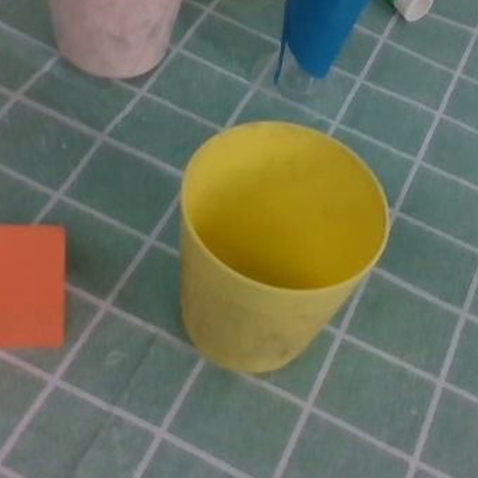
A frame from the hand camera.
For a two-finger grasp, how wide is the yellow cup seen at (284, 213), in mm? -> I'd estimate 73 millimeters.
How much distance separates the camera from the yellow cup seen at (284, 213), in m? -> I'd say 0.362 meters.
